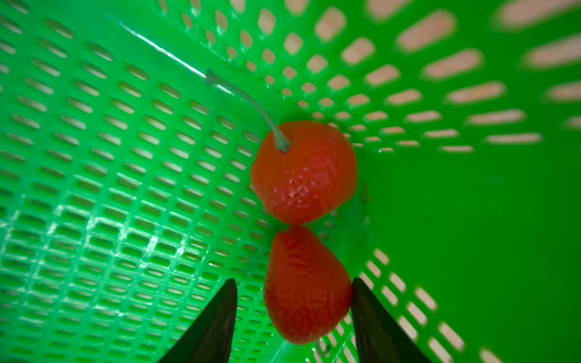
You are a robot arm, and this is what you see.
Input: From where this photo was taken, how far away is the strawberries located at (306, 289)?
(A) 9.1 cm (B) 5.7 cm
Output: (A) 9.1 cm
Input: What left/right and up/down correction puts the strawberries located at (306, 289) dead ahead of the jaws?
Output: right 0.7 cm, up 0.6 cm
